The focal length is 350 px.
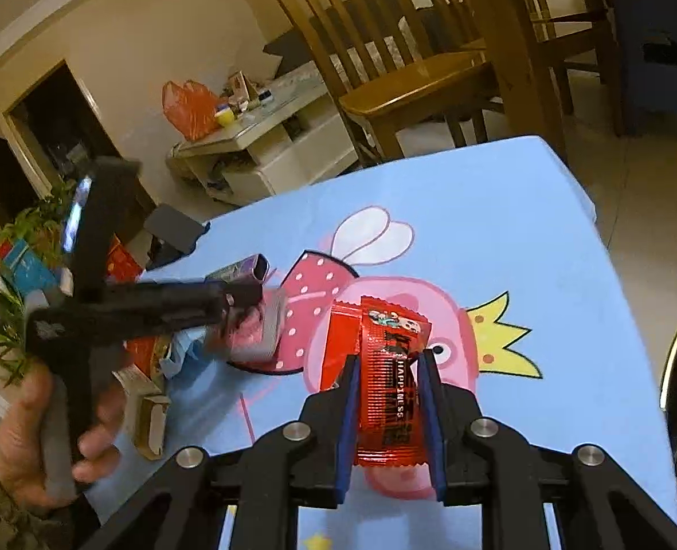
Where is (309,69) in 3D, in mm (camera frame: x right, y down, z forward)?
(-257, -1512, 2292)

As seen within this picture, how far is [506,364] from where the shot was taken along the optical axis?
168mm

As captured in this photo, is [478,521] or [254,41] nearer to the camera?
[478,521]

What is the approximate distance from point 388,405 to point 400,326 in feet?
0.104

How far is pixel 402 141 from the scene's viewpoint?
5.202 ft

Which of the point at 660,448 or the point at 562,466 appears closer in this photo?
the point at 562,466

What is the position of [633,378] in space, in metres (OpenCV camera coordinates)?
(0.142, 0.052, 0.122)

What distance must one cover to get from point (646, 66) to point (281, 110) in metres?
1.381

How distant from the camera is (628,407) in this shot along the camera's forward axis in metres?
0.114

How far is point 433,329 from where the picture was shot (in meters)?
0.209

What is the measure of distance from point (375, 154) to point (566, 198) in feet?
2.665

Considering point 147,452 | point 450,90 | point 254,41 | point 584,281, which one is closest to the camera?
point 584,281

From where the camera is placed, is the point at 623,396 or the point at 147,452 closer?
the point at 623,396

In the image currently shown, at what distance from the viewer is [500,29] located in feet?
1.753

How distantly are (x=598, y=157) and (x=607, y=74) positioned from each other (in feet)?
1.109

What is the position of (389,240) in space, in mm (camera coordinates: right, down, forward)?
(42, -28, 285)

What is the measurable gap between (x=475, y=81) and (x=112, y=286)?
32.85 inches

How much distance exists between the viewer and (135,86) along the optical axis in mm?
2628

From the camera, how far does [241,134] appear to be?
4.089 feet

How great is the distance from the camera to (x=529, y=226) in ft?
0.747

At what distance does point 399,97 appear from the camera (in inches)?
27.67

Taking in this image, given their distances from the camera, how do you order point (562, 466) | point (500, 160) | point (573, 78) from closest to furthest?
point (562, 466)
point (500, 160)
point (573, 78)

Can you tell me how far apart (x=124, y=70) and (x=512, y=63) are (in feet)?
11.391
